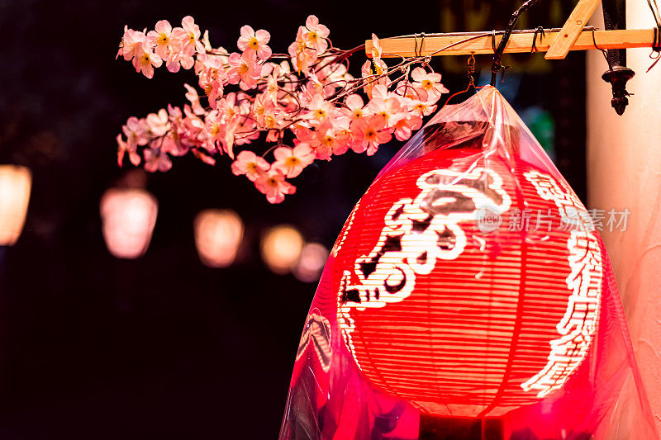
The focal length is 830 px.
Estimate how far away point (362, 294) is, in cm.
115.9
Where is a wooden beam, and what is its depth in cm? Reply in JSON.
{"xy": [514, 44], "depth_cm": 132.3}
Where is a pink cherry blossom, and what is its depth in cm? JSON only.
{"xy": [271, 102], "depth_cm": 142.2}
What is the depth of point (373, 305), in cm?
114.5
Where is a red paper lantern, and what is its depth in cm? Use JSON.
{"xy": [468, 283], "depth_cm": 110.1}
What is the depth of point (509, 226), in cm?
110.9
